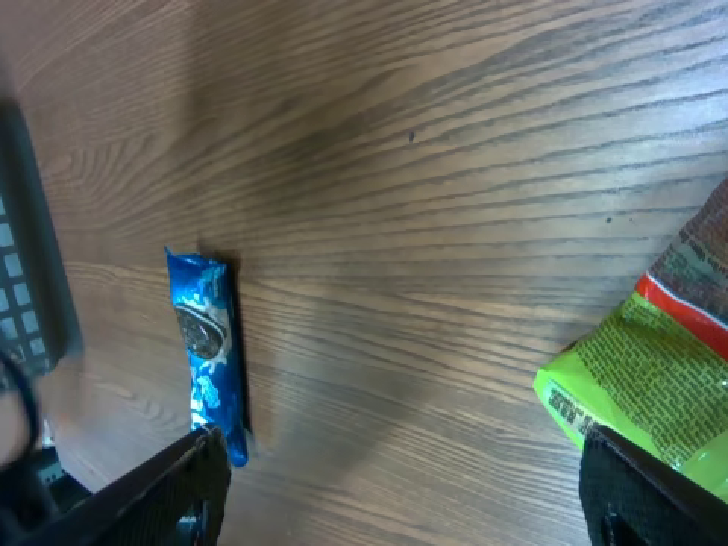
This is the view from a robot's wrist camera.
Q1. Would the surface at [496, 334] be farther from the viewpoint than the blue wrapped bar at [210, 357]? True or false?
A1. False

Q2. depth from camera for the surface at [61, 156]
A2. The depth is 56.4 centimeters.

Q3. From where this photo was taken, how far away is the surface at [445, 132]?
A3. Roughly 23.6 centimeters from the viewpoint.

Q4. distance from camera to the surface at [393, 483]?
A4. Looks like 33.3 centimeters.

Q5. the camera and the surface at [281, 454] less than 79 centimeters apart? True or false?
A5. True

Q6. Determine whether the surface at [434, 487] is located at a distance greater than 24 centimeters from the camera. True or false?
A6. True

